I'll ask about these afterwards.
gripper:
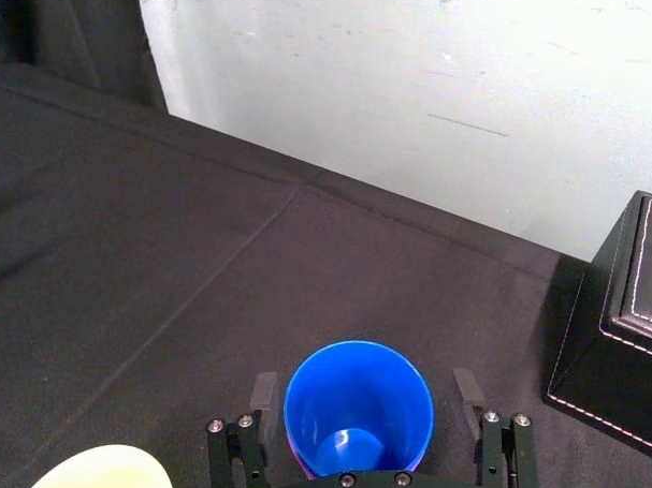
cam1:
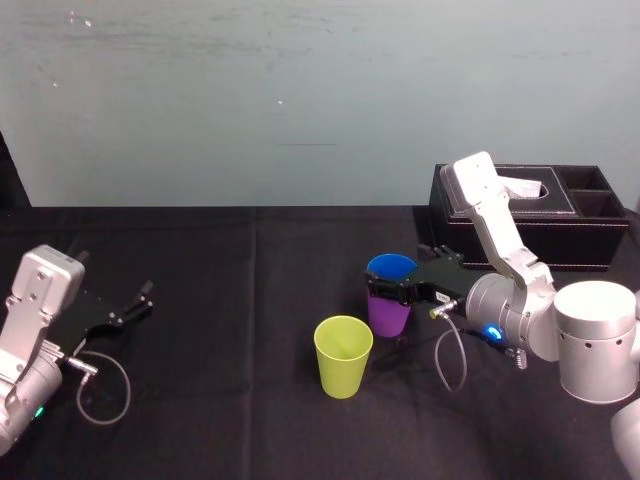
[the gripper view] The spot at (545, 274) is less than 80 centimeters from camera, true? Yes
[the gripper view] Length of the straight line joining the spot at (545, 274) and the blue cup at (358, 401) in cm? 21.2
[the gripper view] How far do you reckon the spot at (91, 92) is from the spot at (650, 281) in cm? 67.2
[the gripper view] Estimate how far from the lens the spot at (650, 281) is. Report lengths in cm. 22.2
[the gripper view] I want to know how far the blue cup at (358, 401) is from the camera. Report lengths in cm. 23.9
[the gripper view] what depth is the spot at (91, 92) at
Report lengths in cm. 60.0
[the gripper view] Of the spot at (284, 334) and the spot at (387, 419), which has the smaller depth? spot at (387, 419)
